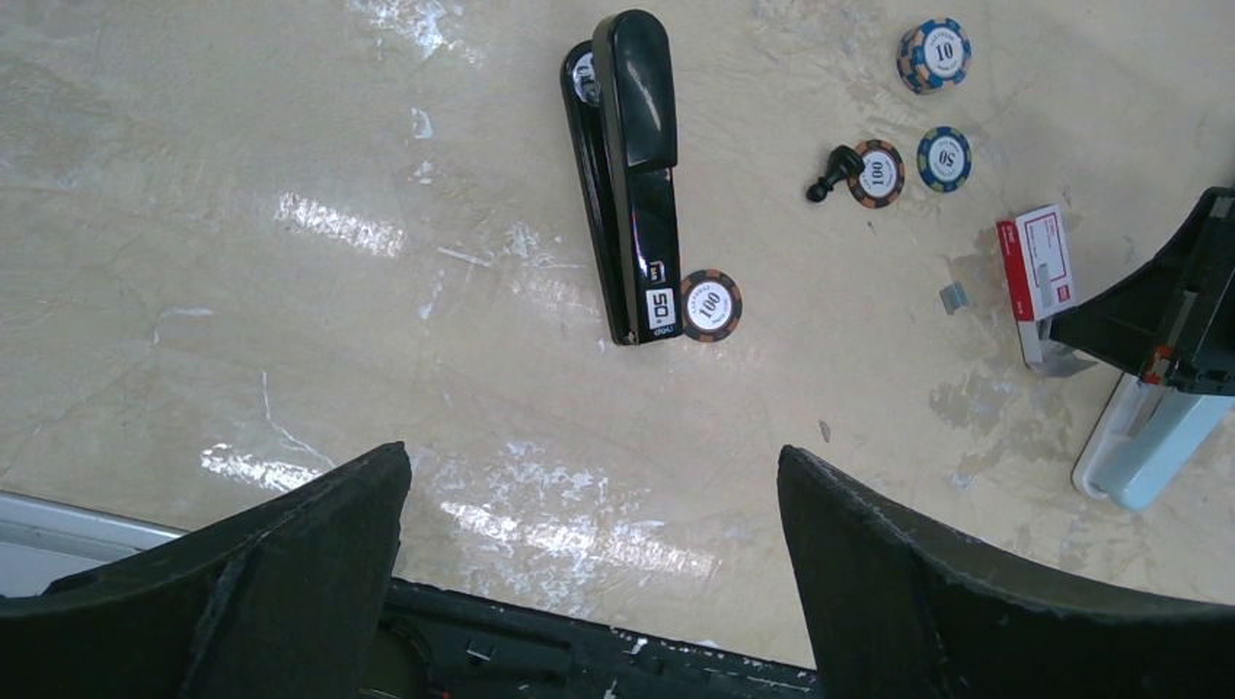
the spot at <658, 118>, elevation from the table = 64 mm
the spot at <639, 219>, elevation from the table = 50 mm
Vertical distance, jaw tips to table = 176 mm
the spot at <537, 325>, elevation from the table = 0 mm
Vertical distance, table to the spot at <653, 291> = 40 mm
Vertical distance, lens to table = 317 mm
